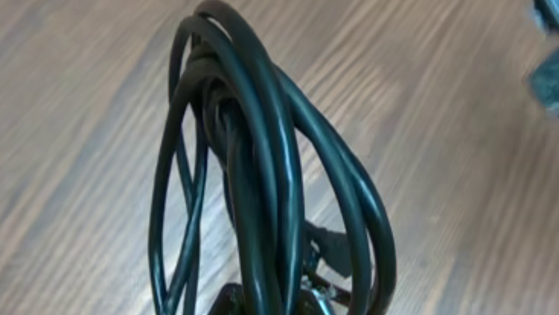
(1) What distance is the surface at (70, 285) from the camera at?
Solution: That's 33.6 cm.
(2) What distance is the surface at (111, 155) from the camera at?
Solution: That's 36.6 cm.
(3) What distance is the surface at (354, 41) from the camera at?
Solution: That's 39.9 cm.
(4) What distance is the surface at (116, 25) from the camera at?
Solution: That's 40.1 cm.
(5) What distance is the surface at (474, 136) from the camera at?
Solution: That's 37.5 cm.
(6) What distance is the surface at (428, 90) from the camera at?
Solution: That's 38.6 cm.
